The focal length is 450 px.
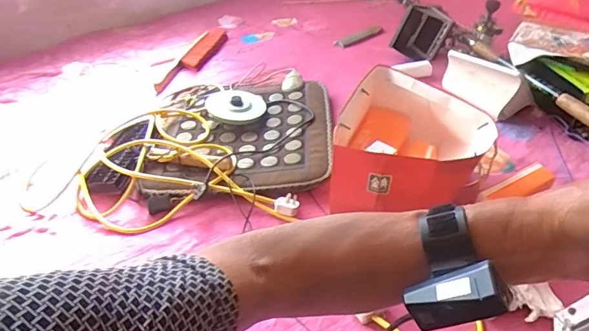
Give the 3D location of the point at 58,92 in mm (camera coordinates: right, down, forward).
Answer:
(-769, -237, 1460)

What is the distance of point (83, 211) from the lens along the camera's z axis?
0.958 metres

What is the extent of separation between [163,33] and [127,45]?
0.469 ft

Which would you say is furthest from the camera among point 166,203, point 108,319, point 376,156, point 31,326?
point 166,203

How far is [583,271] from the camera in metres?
0.318

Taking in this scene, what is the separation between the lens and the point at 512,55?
1152 millimetres

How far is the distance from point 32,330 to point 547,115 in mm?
1213

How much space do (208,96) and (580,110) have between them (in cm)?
90.2

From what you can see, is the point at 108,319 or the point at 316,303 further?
the point at 316,303

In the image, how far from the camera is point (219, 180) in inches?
37.82

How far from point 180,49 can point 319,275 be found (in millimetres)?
1272

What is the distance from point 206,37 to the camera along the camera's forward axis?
152.0 centimetres

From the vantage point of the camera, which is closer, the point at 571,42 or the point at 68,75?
the point at 571,42

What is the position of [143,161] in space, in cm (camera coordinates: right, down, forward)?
(-34.0, -0.8, 100.6)

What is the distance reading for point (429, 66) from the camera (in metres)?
1.317

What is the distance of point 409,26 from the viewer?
1377 millimetres

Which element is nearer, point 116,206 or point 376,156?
point 376,156

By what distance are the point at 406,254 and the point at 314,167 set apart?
62.8 centimetres

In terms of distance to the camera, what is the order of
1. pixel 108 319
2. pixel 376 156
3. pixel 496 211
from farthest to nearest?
1. pixel 376 156
2. pixel 496 211
3. pixel 108 319

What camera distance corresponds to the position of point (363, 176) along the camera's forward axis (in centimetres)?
78.3

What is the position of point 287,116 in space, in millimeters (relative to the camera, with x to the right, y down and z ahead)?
(-17, -127, 1153)

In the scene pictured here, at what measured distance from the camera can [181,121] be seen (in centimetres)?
114.2

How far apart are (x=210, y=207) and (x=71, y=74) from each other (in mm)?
869
